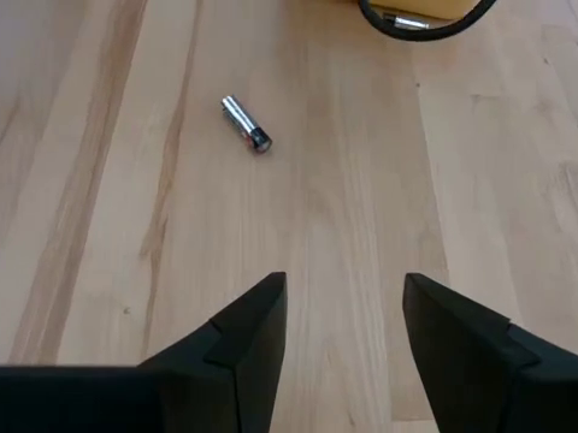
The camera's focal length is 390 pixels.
I'm trying to tell which is farther from the camera, pixel x=230, y=161 or pixel x=488, y=413.
Answer:
pixel x=230, y=161
Does the camera see pixel x=247, y=73 from a shorter distance than pixel x=458, y=273?
Answer:
no
Depth reading at pixel x=53, y=114?
Answer:
29.1 cm
Depth of pixel x=476, y=202 from the viewer?
Answer:
28.2 cm
Work out how far pixel x=446, y=24 is from the camera's viewpoint.
Answer:
36.3 cm
Checking: how far is pixel x=488, y=413 from pixel x=53, y=114?
Answer:
32.4 cm
Calculate the distance from pixel x=476, y=202 to pixel x=446, y=24.
Answer:
19.1 cm
